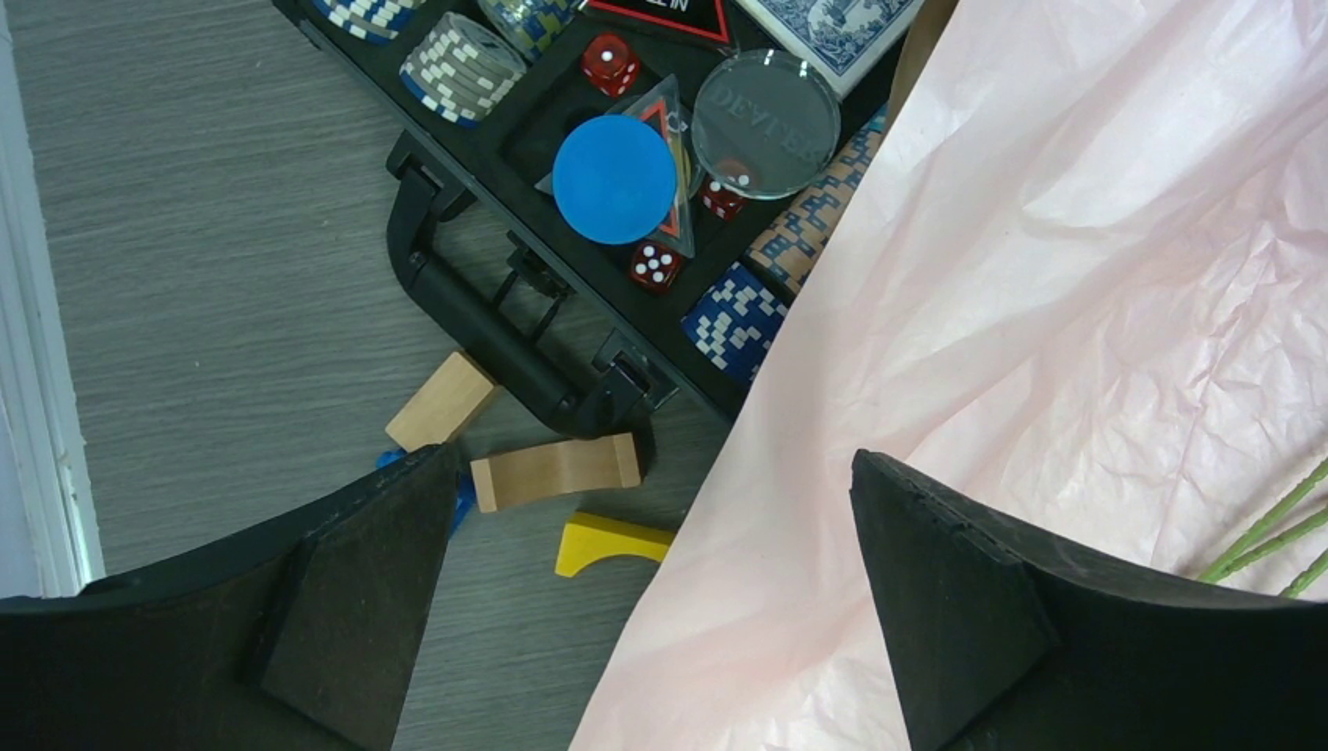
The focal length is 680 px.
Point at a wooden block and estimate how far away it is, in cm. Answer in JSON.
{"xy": [537, 473], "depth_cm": 32.1}
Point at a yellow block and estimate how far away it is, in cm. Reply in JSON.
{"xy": [602, 538], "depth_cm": 30.8}
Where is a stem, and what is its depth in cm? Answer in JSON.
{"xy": [1306, 484], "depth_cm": 30.7}
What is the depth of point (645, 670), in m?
0.242
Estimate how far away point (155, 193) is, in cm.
33.5
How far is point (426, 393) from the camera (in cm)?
30.9
